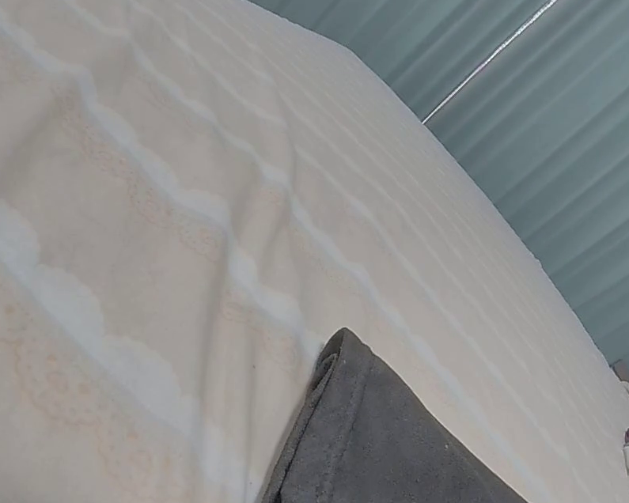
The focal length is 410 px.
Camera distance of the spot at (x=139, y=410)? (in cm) 9.8
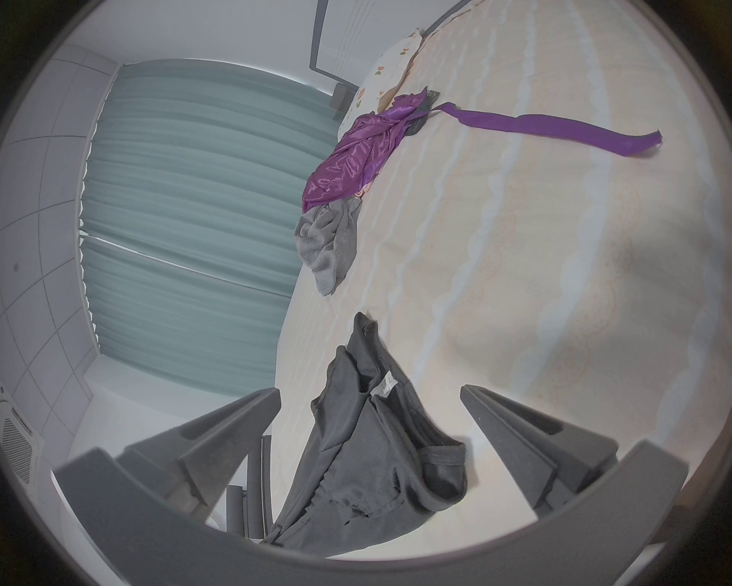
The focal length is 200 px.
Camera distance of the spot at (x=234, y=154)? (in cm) 109.5
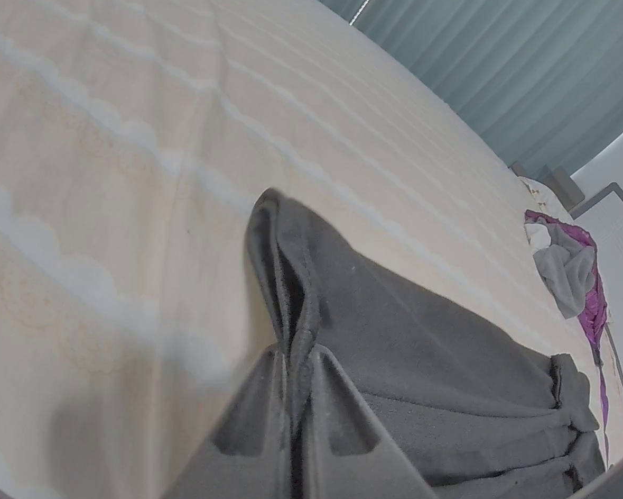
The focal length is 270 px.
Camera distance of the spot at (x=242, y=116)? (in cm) 18.2
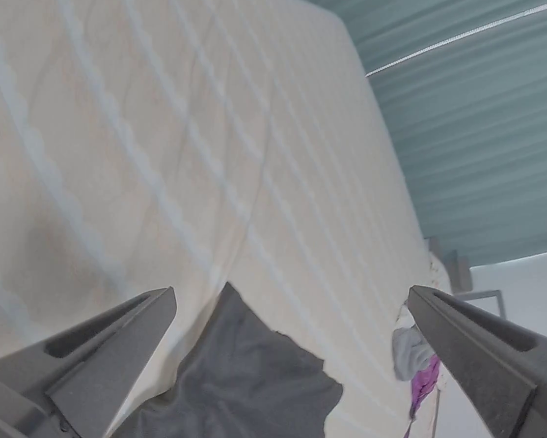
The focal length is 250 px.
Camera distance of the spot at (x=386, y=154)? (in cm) 106.6
